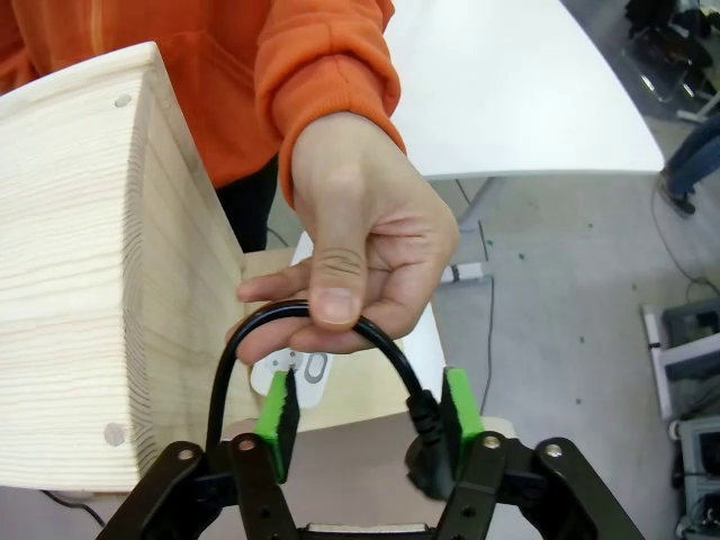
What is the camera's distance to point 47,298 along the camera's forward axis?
122 millimetres

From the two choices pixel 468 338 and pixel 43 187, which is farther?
pixel 468 338

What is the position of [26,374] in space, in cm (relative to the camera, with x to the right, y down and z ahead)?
(-12.4, 3.6, 11.2)

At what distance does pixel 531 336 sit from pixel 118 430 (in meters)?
1.540

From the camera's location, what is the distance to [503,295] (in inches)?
59.11

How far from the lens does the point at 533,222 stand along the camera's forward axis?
5.345ft

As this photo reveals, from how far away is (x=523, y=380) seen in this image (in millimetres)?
1397

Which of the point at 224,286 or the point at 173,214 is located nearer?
the point at 173,214

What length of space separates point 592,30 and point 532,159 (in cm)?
280.9

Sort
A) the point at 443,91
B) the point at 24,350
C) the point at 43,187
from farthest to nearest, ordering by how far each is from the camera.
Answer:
1. the point at 443,91
2. the point at 43,187
3. the point at 24,350

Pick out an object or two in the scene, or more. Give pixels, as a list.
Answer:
- cable (379, 339)
- black plug (429, 433)

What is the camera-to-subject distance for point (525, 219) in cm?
162.8

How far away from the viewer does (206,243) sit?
272 millimetres

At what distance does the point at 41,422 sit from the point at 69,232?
73mm

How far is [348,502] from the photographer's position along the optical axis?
1.346 ft

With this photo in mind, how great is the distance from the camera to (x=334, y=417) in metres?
0.394

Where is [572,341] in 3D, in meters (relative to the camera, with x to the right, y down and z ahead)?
(0.840, 0.252, 1.464)

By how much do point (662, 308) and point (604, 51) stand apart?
76.03 inches
